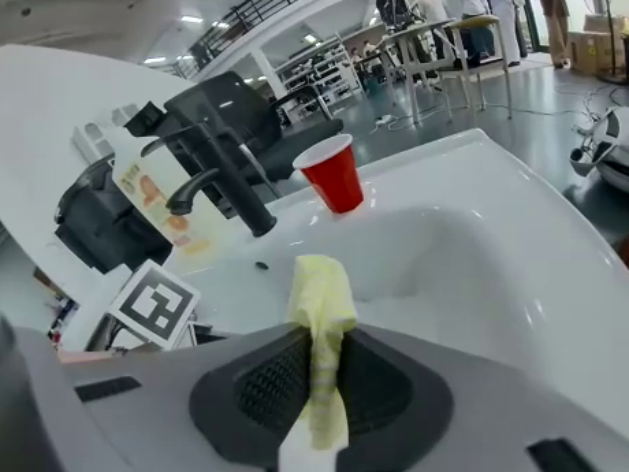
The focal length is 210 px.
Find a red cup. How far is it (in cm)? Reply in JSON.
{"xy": [334, 175], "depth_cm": 21.7}
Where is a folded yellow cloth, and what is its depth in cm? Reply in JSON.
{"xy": [322, 312], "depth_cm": 9.5}
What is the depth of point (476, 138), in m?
0.23
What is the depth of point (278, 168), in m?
0.73
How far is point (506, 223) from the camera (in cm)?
14.0
